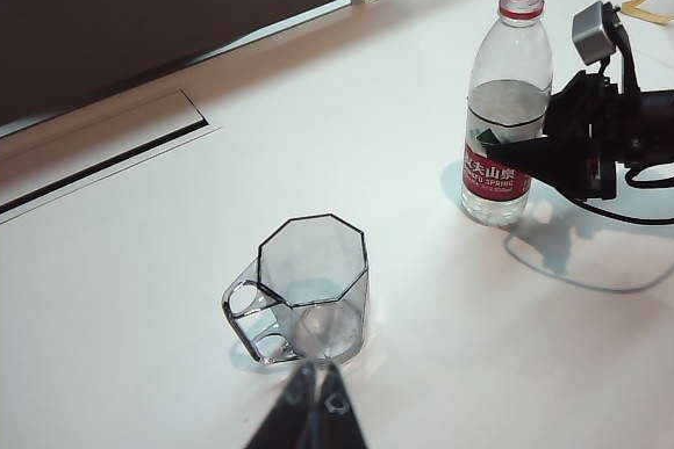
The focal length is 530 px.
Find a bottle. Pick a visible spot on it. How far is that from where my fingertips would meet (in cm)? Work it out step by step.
Where the fingertips would meet: pixel (319, 383), depth ~ 9.5 cm
Bottle: pixel (513, 69), depth ~ 39.3 cm
Forward = object depth - fingertip depth = 39.3 - 9.5 = 29.8 cm
Right of the fingertips ~ 11.5 cm
Down from the fingertips ~ -11.5 cm
Total distance = sqrt(forward**2 + right**2 + down**2) = sqrt(29.8**2 + 11.5**2 + (-11.5)**2) = 33.9 cm
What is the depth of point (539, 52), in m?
0.388
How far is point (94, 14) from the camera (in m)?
0.617
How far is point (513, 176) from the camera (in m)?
0.458
